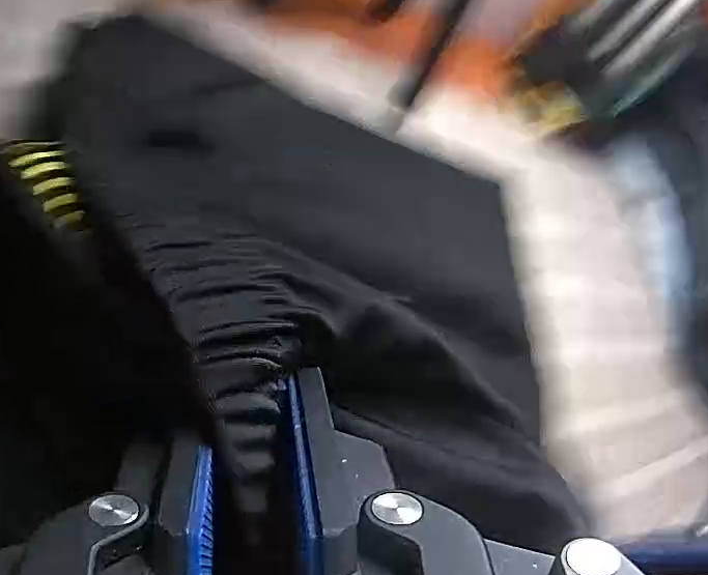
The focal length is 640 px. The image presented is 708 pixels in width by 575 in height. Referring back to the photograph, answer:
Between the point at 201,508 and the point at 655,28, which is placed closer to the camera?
the point at 201,508

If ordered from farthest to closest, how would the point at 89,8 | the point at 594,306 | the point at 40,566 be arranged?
1. the point at 594,306
2. the point at 89,8
3. the point at 40,566

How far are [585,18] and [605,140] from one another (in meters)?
0.095

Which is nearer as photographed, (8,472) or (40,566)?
(40,566)

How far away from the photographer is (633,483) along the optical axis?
323mm

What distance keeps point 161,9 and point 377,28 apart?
0.475ft

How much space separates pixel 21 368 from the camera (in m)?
0.148

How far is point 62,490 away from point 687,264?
0.428 m

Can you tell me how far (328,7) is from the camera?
32.9 centimetres

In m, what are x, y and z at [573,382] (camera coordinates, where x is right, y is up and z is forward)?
(0.116, -0.051, 0.318)

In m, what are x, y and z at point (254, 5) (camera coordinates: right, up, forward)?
(-0.047, 0.140, 0.293)

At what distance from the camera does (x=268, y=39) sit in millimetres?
286

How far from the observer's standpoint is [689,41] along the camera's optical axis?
0.369 m

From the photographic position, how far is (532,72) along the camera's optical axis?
42.5 centimetres

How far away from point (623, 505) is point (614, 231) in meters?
0.197

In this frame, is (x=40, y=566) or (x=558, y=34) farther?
(x=558, y=34)

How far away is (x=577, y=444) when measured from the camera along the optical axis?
11.81 inches

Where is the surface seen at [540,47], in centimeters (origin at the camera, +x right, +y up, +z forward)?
(13.8, 16.6, 41.8)

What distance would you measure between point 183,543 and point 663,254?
448 millimetres

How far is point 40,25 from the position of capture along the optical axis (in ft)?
0.683

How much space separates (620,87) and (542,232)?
13.3 centimetres

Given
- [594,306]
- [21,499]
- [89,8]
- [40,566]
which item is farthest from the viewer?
[594,306]

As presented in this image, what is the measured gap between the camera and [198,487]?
88mm
